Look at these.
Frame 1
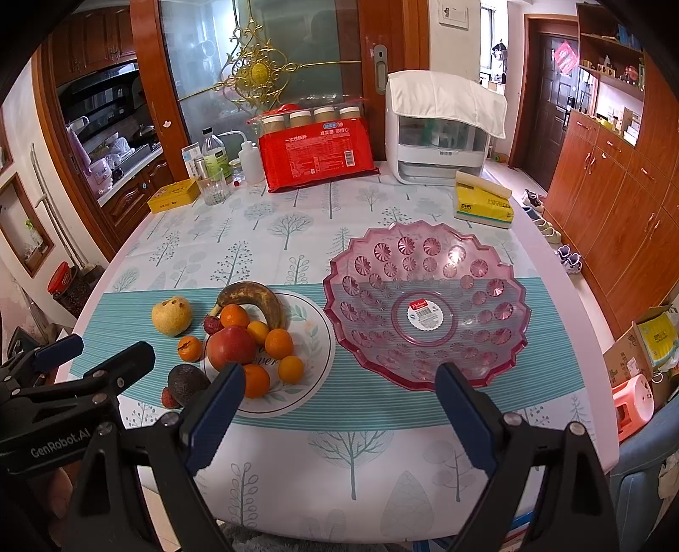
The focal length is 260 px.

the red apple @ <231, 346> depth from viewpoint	0.295m.
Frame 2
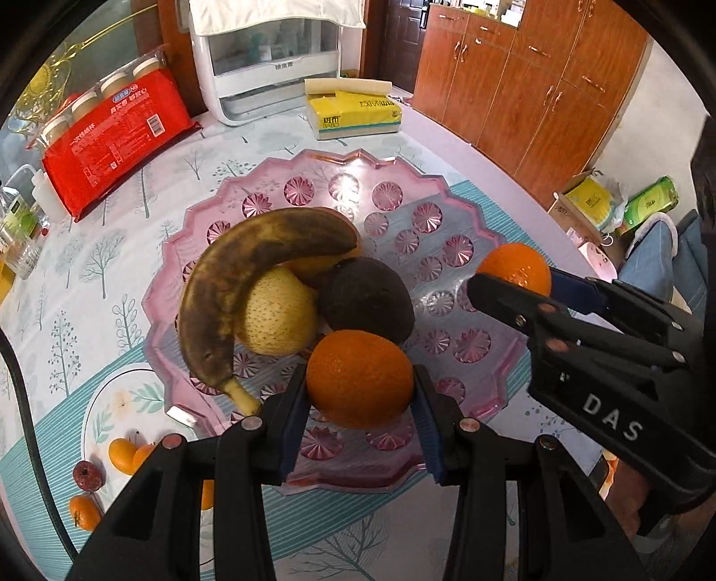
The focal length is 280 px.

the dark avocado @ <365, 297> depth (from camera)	0.167m.
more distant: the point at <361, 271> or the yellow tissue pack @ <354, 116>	The yellow tissue pack @ <354, 116>.
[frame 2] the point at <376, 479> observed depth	0.117m.
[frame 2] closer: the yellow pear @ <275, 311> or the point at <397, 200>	The yellow pear @ <275, 311>.
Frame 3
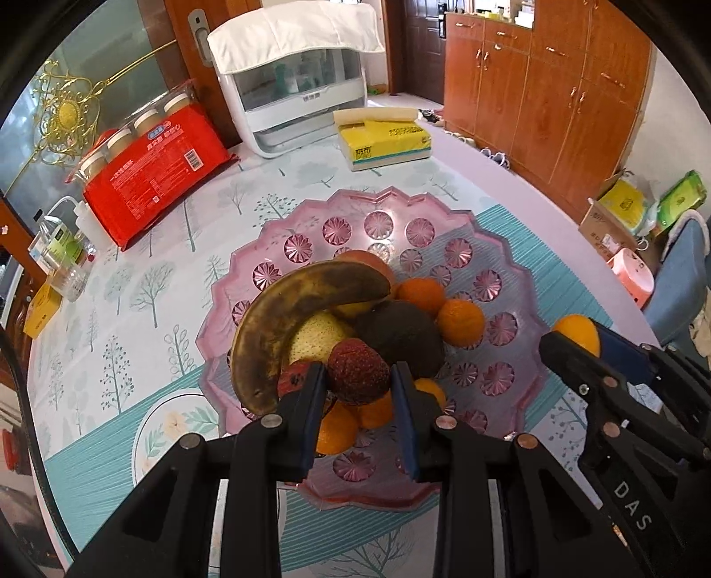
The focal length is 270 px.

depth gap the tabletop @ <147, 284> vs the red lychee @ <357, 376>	0.221m.
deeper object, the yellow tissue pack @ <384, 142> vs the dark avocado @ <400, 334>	The yellow tissue pack.
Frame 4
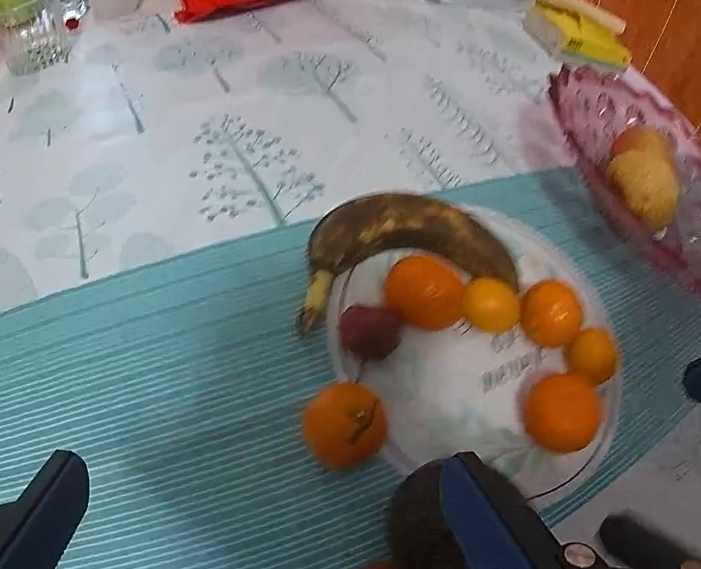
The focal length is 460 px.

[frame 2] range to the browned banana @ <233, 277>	0.133m.
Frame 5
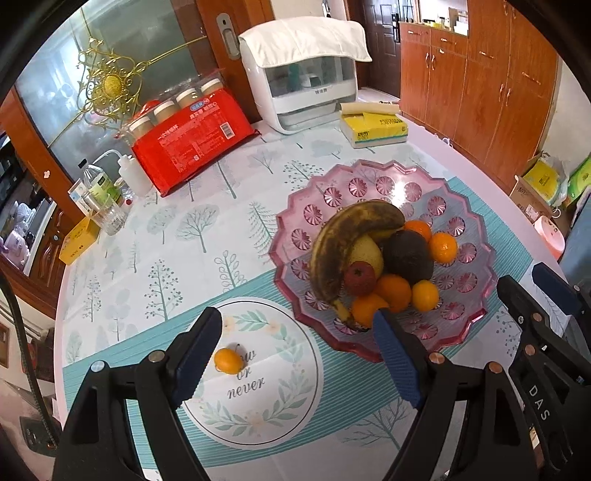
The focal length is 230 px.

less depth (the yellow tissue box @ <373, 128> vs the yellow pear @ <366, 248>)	The yellow pear.
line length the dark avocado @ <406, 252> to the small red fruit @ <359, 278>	0.069m.
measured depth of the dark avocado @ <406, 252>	0.222m.
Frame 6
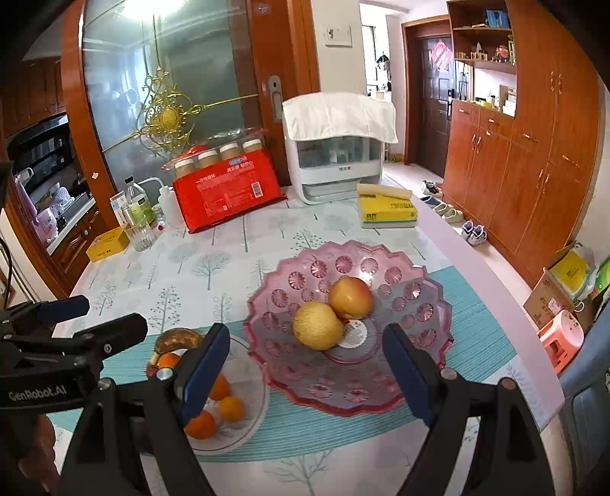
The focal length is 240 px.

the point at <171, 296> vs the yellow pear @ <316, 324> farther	The point at <171, 296>.
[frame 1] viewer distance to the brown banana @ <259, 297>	0.376m.
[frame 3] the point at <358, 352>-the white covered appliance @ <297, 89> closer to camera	The point at <358, 352>.
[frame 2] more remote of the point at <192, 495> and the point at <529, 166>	The point at <529, 166>.
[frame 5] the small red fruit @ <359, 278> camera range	0.200m.
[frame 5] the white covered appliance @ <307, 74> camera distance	0.408m.
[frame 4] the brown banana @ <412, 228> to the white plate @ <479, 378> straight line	0.095m.
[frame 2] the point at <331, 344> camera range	0.107m.
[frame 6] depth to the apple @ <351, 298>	0.313m.
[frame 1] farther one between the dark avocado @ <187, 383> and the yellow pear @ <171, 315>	The yellow pear.
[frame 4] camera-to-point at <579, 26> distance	0.502m.
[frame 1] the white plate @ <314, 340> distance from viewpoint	0.355m.
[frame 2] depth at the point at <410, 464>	0.123m.
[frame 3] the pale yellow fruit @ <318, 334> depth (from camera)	0.181m.
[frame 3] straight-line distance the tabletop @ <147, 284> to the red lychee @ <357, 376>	0.393m.
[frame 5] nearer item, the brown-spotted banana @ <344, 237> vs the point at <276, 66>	The brown-spotted banana @ <344, 237>.
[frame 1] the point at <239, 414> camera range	0.289m.
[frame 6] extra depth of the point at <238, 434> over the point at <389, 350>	0.130m.
